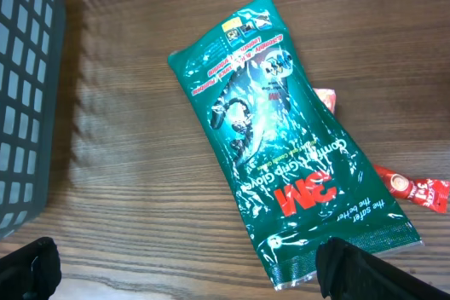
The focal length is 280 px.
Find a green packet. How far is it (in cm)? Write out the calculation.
Location: (312, 195)
Edges: (231, 189), (337, 121)
Apparent size = sqrt((337 - 231)^2 + (189 - 121)^2) = 126 px
Actual size ≈ 12.8 cm
Distance = focal length * actual size / apparent size = 280 * 12.8 / 126 = 28.4 cm
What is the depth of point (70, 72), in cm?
37.9
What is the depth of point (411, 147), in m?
0.31
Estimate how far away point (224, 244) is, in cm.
31.8
